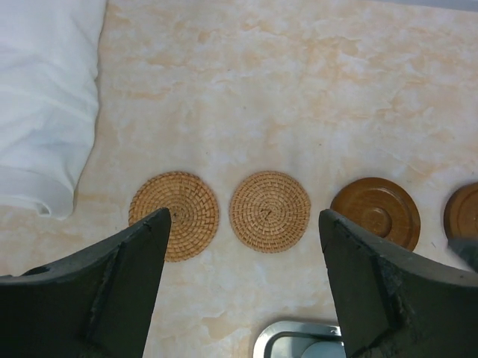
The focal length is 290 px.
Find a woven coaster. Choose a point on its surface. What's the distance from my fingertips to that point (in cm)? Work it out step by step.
Where the fingertips would meet: at (244, 217), depth ≈ 14.9 cm
Woven coaster: at (180, 192), depth ≈ 35.7 cm
Ahead = object depth - fingertip depth = 35.7 - 14.9 = 20.8 cm
Right of the fingertips ≈ -7.7 cm
Down from the fingertips ≈ -0.4 cm
Distance = √(ahead² + right² + down²) = √(20.8² + (-7.7)² + (-0.4)²) = 22.2 cm
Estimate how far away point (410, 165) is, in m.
0.38
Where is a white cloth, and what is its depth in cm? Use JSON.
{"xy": [48, 36], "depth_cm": 35.8}
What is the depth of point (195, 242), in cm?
34.7
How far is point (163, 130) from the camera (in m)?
0.38
